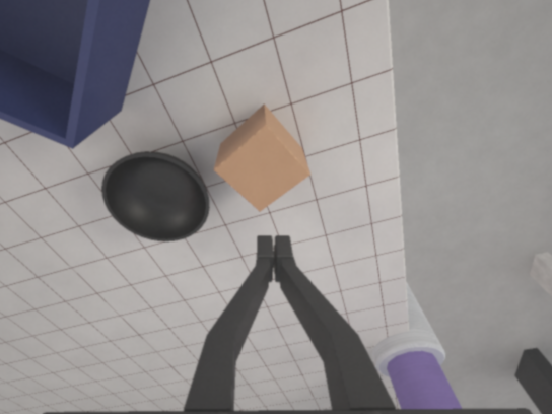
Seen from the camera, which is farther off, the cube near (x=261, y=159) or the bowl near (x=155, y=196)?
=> The bowl.
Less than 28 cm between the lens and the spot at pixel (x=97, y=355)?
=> no
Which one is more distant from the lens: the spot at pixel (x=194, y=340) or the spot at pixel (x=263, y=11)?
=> The spot at pixel (x=194, y=340) is further.
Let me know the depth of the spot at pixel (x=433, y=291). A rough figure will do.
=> The spot at pixel (x=433, y=291) sits about 152 cm away.
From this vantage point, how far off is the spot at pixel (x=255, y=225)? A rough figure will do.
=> Approximately 28 cm.
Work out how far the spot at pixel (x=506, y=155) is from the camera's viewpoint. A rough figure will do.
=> 110 cm, roughly.
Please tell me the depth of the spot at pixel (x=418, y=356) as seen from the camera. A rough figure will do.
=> 38 cm.
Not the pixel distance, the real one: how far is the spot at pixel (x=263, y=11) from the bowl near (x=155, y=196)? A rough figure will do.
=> They're about 16 cm apart.
